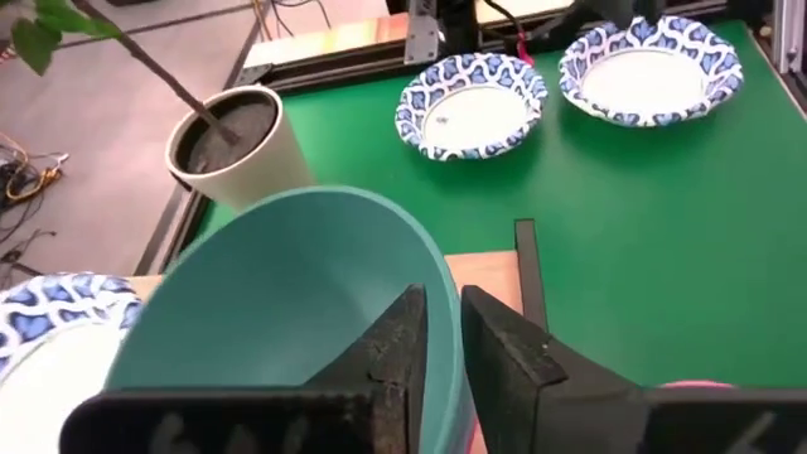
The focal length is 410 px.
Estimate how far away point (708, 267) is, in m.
0.363
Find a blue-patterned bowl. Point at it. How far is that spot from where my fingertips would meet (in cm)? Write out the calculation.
Where the fingertips would meet: at (444, 302), depth ≈ 11.0 cm
Blue-patterned bowl: at (472, 101), depth ≈ 53.7 cm
Forward = object depth − fingertip depth = 53.7 − 11.0 = 42.7 cm
Right of the fingertips ≈ 7.6 cm
Down from the fingertips ≈ -18.9 cm
Straight-line distance = √(forward² + right² + down²) = √(42.7² + 7.6² + (-18.9)²) = 47.3 cm
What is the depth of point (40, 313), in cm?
28.0
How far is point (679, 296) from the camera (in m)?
0.356
